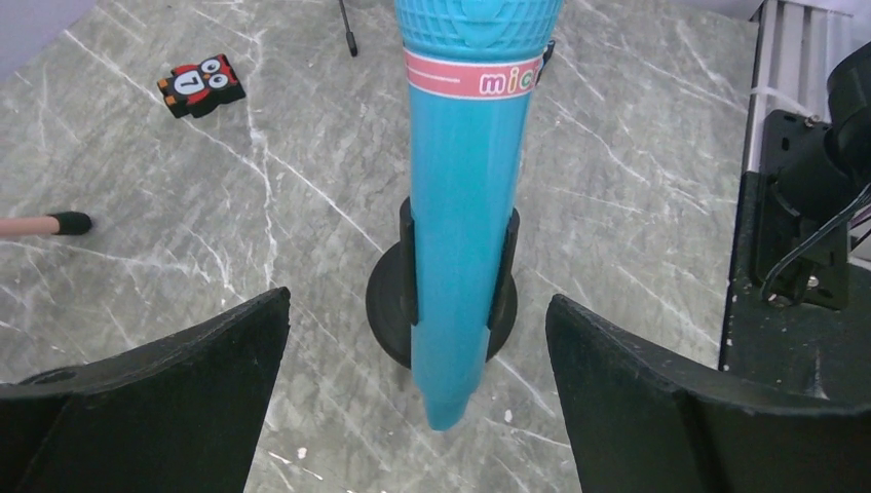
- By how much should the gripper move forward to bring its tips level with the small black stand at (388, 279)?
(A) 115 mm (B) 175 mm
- A
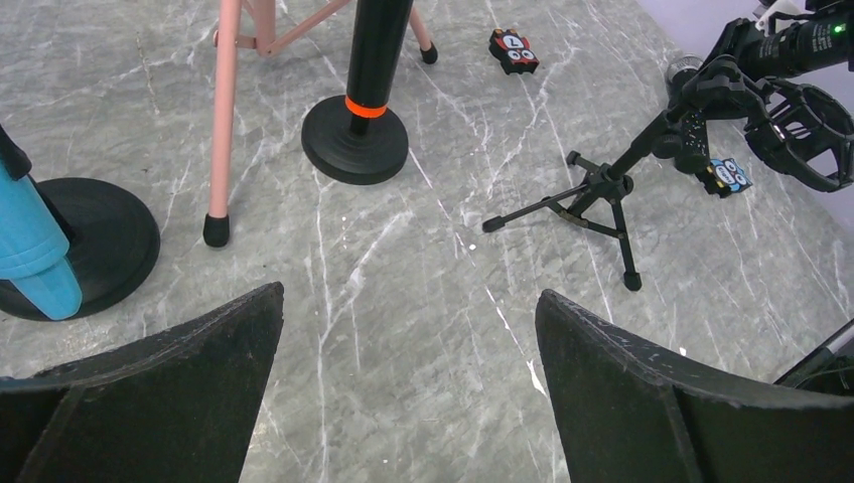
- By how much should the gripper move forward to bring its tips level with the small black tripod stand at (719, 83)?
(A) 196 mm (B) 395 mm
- A
